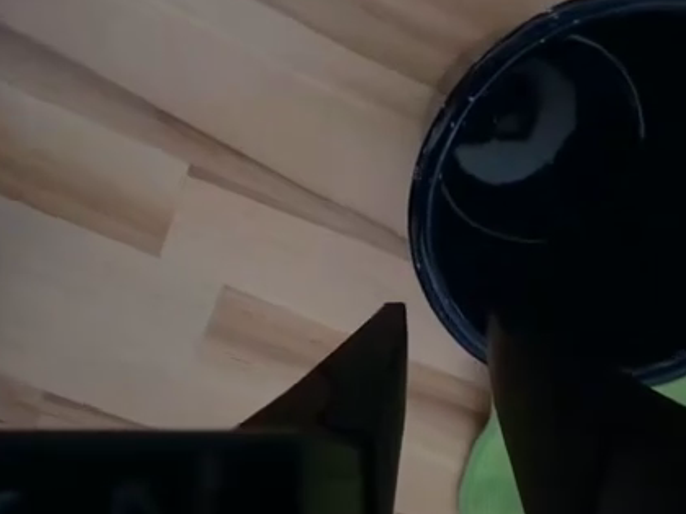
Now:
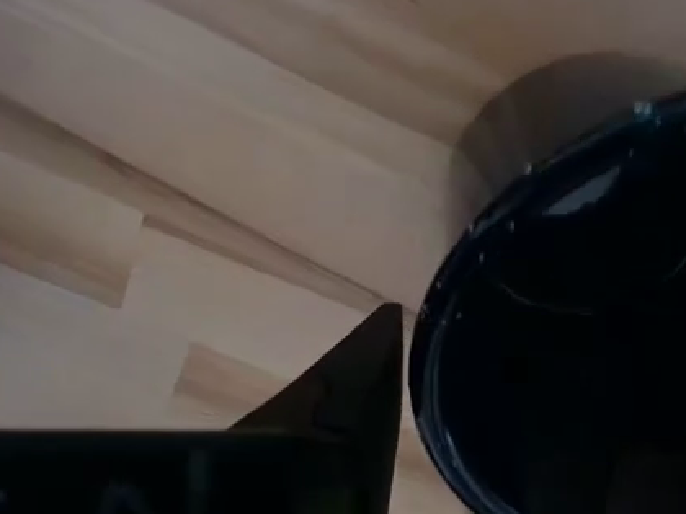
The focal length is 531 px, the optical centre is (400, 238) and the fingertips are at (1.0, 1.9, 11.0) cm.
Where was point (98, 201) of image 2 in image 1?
[149, 154]
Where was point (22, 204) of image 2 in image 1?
[77, 159]
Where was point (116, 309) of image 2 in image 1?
[156, 257]
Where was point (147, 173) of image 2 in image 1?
[195, 127]
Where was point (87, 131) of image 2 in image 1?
[144, 90]
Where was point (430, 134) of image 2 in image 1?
[421, 80]
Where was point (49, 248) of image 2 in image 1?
[100, 200]
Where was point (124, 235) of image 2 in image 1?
[170, 185]
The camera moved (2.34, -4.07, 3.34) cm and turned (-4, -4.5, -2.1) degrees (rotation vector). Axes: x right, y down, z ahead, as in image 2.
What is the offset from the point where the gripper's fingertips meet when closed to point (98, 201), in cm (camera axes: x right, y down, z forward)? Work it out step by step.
Same point in image 1: (149, 154)
Lens distortion: small
Without the rotation = (149, 154) rotated by (4, 4.5, 2.1) degrees = (199, 111)
Parallax in x = 199 - 98 = 101 px
Pixels from centre = 199 - 400 = -201 px
Depth = (focal length * move right - pixels from centre * move ahead) / parallax = (531 * 2.34 - (-201) * 3.34) / 101 = (1242.54 - (-671.34)) / 101 = 1913.88 / 101 = 18.9 cm
Right of the camera: about -10.9 cm
Down from the camera: about -1.3 cm
Offset = (right, down, depth) - fingertips = (-10.9, -1.3, 18.9) - (1.0, 1.9, 11.0) = (-11.9, -3.2, 7.9) cm
Between the fingers? no
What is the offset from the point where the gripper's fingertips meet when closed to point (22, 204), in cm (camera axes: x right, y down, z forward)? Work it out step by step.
Same point in image 1: (77, 159)
Lens distortion: small
Without the rotation = (77, 159) rotated by (4, 4.5, 2.1) degrees = (131, 114)
Parallax in x = 131 - 22 = 109 px
Pixels from centre = 131 - 400 = -269 px
Depth = (focal length * move right - pixels from centre * move ahead) / parallax = (531 * 2.34 - (-269) * 3.34) / 109 = (1242.54 - (-898.46)) / 109 = 2141 / 109 = 19.6 cm
Right of the camera: about -14.2 cm
Down from the camera: about -1.3 cm
Offset = (right, down, depth) - fingertips = (-14.2, -1.3, 19.6) - (1.0, 1.9, 11.0) = (-15.2, -3.2, 8.6) cm
Between the fingers? no
